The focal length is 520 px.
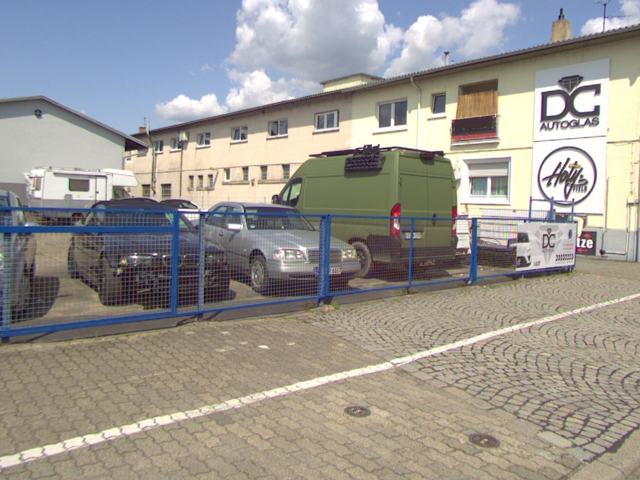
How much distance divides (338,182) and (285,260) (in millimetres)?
3919

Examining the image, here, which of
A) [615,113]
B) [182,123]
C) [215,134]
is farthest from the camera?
[182,123]

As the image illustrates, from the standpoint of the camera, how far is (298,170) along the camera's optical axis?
12.1 m

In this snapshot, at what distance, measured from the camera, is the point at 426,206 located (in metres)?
10.4

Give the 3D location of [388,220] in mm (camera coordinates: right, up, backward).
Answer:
(1283, 355, -9853)

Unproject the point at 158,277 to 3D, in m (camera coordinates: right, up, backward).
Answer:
(-2.06, -0.46, -6.53)

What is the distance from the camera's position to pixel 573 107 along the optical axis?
716 inches

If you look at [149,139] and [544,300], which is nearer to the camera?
[544,300]

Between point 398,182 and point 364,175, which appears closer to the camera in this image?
point 398,182

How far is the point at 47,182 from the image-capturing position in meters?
24.2

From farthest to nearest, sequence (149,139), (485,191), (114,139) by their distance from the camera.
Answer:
(149,139)
(114,139)
(485,191)

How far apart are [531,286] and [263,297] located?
17.8ft

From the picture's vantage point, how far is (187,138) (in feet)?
127

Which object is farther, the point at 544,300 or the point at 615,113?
the point at 615,113

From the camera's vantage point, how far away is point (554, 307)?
799 cm

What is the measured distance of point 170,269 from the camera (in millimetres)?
6775

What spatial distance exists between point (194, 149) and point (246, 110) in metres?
7.94

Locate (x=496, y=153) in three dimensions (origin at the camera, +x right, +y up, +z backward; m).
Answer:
(6.91, 3.29, -20.46)

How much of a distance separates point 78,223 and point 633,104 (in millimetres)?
17794

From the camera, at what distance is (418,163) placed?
33.3ft

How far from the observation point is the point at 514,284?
1037 centimetres

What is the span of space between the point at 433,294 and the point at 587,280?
4731 millimetres

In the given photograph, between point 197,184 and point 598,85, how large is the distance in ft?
89.6
